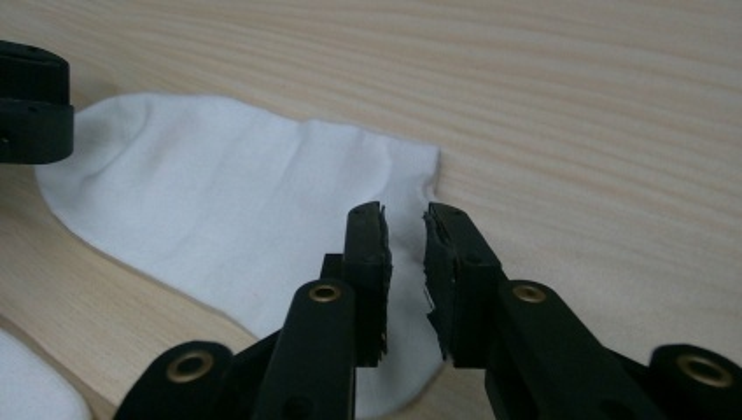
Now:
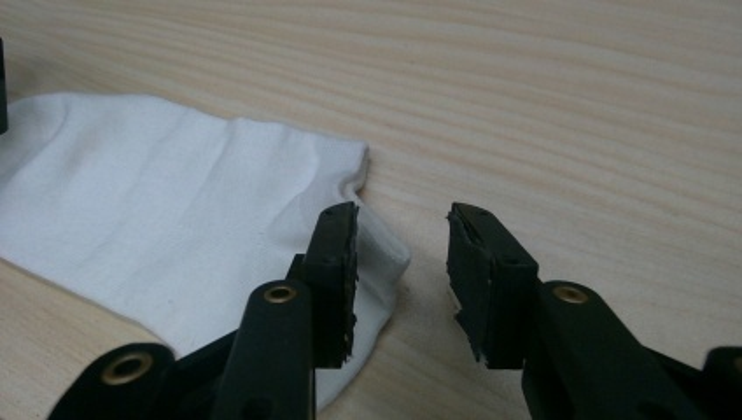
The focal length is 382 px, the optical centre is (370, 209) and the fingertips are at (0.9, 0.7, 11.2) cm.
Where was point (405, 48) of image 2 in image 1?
[469, 53]
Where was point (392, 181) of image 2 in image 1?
[463, 184]
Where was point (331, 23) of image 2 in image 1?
[394, 28]
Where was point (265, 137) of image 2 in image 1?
[339, 139]
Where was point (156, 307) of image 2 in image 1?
[242, 299]
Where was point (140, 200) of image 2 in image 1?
[219, 196]
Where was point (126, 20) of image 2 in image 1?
[194, 22]
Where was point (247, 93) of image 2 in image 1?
[316, 96]
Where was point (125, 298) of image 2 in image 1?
[211, 289]
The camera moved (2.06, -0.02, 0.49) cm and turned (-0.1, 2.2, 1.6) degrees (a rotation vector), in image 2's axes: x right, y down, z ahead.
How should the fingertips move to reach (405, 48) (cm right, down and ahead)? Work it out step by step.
In image 1: (469, 53)
Lens distortion: small
Corrected for the turn = (469, 53) rotated by (0.1, -2.2, -1.6) degrees = (449, 51)
Shift in x = 449 - 405 = 44 px
Pixels from centre = 449 - 370 = 79 px
Depth = (focal length * move right - pixels from centre * move ahead) / shift = (382 * 2.06 - 79 * 0.49) / 44 = (786.92 - 38.71) / 44 = 748.21 / 44 = 17.0 cm
Right of the camera = (x - centre x) * depth / focal length = (405 - 370) * 17.0 / 382 = 1.6 cm
Down from the camera = (y - centre y) * depth / focal length = (48 - 209) * 17.0 / 382 = -7.2 cm
From the fingertips = (right, down, depth) - fingertips = (1.6, -7.2, 17.0) - (0.9, 0.7, 11.2) = (0.7, -7.9, 5.8) cm
Between the fingers? no
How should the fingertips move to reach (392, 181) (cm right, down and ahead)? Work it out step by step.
In image 1: (463, 184)
Lens distortion: small
Corrected for the turn = (463, 184) rotated by (0.1, -2.2, -1.6) degrees = (447, 181)
Shift in x = 447 - 392 = 55 px
Pixels from centre = 447 - 370 = 77 px
Depth = (focal length * move right - pixels from centre * move ahead) / shift = (382 * 2.06 - 77 * 0.49) / 55 = (786.92 - 37.73) / 55 = 749.19 / 55 = 13.6 cm
Right of the camera = (x - centre x) * depth / focal length = (392 - 370) * 13.6 / 382 = 0.8 cm
Down from the camera = (y - centre y) * depth / focal length = (181 - 209) * 13.6 / 382 = -1.0 cm
From the fingertips = (right, down, depth) - fingertips = (0.8, -1.0, 13.6) - (0.9, 0.7, 11.2) = (-0.1, -1.7, 2.4) cm
Between the fingers? no
